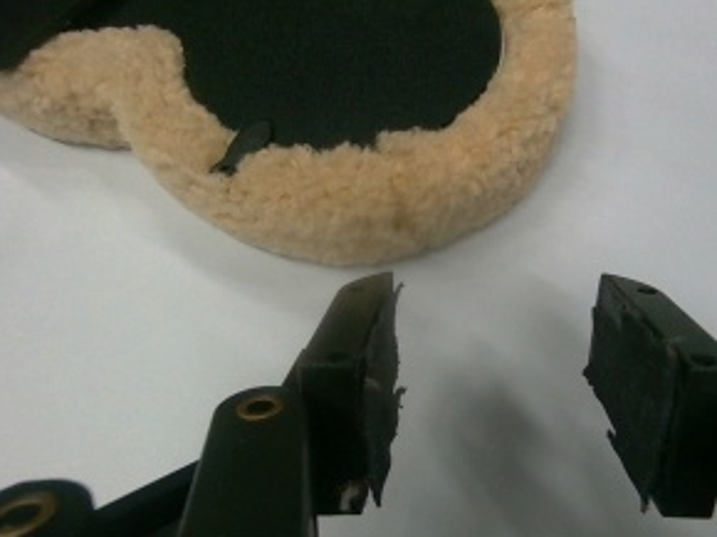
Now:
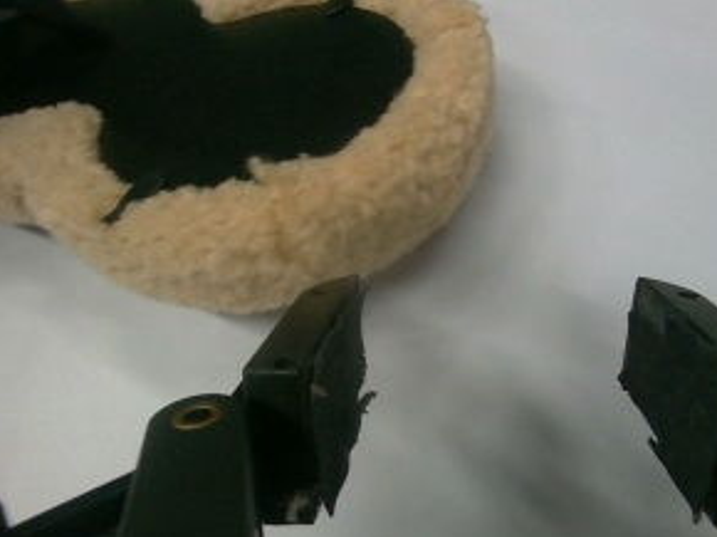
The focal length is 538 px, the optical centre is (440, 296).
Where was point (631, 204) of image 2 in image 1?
[681, 214]
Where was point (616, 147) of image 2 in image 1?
[670, 155]
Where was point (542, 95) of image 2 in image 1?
[600, 90]
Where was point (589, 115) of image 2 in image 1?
[645, 118]
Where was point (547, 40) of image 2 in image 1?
[607, 34]
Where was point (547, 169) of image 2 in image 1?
[601, 167]
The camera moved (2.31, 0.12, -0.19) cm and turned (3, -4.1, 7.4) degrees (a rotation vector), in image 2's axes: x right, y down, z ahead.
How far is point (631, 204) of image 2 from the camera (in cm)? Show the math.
In image 1: (681, 214)
Lens distortion: small
Without the rotation = (681, 214) rotated by (-3, 4.1, -7.4) degrees = (715, 207)
Parallax in x = 715 - 631 = 84 px
Pixels from centre = 715 - 440 = 275 px
Depth = (focal length * move right - pixels from centre * move ahead) / parallax = (538 * 2.31 - 275 * (-0.19)) / 84 = (1242.78 - (-52.25)) / 84 = 1295.03 / 84 = 15.4 cm
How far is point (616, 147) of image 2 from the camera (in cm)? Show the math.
In image 1: (670, 155)
Lens distortion: small
Without the rotation = (670, 155) rotated by (-3, 4.1, -7.4) degrees = (694, 149)
Parallax in x = 694 - 616 = 78 px
Pixels from centre = 694 - 440 = 254 px
Depth = (focal length * move right - pixels from centre * move ahead) / parallax = (538 * 2.31 - 254 * (-0.19)) / 78 = (1242.78 - (-48.26)) / 78 = 1291.04 / 78 = 16.6 cm
